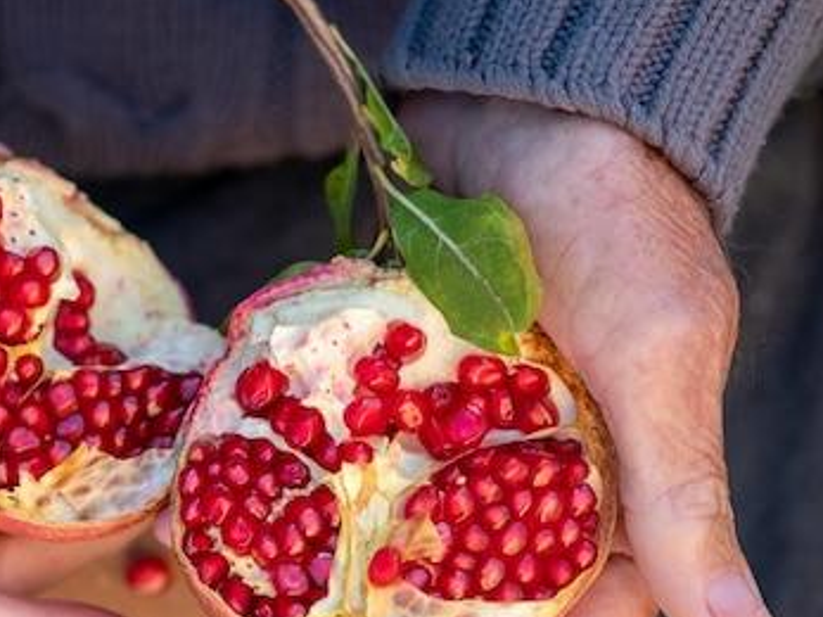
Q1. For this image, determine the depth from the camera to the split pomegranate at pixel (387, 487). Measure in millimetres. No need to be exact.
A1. 607 millimetres

